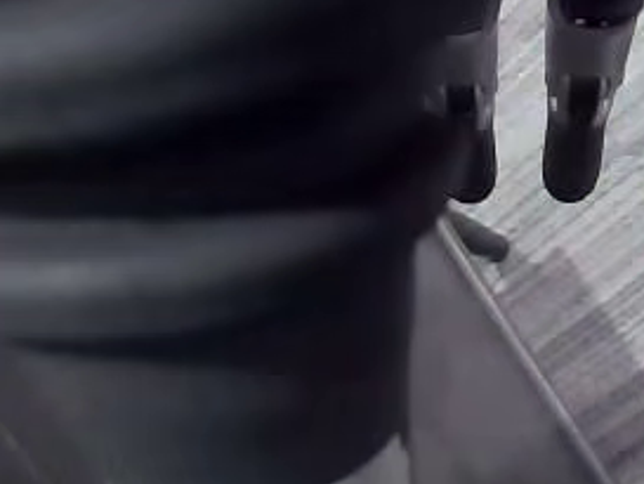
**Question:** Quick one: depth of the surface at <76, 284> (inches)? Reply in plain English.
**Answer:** The distance from the camera to the surface at <76, 284> is 2.2 in.

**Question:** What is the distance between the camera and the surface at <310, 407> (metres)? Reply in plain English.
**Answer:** In this image, the depth of the surface at <310, 407> is roughly 0.064 m.

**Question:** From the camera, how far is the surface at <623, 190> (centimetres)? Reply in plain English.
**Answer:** From where the picture was taken, the surface at <623, 190> is about 62.9 cm away.

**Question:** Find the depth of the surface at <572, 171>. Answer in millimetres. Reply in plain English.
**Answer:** The camera sees the surface at <572, 171> at a depth of 169 mm.

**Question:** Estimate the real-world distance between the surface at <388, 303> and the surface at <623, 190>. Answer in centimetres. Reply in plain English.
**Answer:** The surface at <388, 303> and the surface at <623, 190> sit about 62.9 cm from each other.

